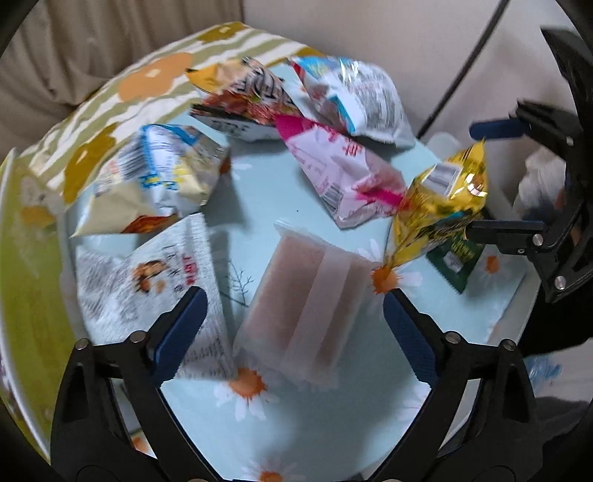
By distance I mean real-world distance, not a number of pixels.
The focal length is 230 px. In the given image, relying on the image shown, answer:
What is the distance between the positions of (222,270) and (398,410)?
0.193 m

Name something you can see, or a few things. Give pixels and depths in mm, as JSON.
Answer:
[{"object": "pale pink translucent packet", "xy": [303, 296], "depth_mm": 152}, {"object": "white-and-blue bag", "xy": [363, 99], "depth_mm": 171}, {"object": "white packet", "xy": [148, 278], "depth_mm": 123}, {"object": "table", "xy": [297, 408], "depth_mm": 136}, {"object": "gold packet", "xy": [440, 208], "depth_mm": 112}, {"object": "pink-and-white packet", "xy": [341, 174], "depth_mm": 158}]

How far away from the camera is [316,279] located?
156 millimetres

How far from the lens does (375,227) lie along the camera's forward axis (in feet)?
0.641

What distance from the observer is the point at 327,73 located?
0.182 meters

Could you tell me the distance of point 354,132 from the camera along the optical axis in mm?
167

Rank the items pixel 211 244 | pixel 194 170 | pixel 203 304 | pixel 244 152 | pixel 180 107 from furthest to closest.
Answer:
pixel 180 107 → pixel 244 152 → pixel 211 244 → pixel 194 170 → pixel 203 304

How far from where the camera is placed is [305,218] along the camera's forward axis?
19.6cm

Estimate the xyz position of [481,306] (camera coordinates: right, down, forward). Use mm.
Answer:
(192, 81, 170)

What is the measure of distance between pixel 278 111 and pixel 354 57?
756 millimetres

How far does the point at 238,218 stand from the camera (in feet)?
0.638

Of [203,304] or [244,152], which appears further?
[244,152]

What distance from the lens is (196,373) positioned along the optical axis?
0.442ft

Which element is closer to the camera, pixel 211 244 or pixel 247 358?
pixel 247 358

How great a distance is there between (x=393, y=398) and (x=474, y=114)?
0.746 metres

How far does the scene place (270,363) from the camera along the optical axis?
0.144 m

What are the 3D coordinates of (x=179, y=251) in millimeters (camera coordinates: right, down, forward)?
(-78, 15, 138)

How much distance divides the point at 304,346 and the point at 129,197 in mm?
164
